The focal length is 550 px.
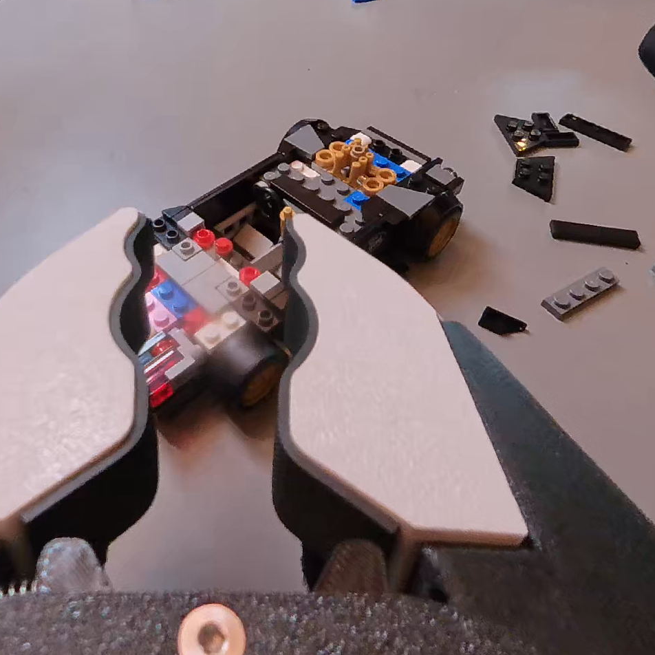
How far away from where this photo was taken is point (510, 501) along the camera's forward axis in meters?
0.074

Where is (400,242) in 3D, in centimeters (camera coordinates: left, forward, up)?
(-2.6, 22.1, 3.5)

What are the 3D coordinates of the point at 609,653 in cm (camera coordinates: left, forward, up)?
(-2.5, 6.3, -3.0)

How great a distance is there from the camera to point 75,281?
94 millimetres

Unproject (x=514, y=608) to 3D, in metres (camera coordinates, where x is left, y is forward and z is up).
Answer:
(-0.018, 0.064, -0.027)

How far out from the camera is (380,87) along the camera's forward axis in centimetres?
30.7

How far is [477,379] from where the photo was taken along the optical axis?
8.9cm

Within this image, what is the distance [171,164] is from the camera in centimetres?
25.3

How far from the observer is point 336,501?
0.071 m

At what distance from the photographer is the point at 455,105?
30.1 centimetres

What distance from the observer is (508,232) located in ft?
0.813

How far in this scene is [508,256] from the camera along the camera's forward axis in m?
0.240
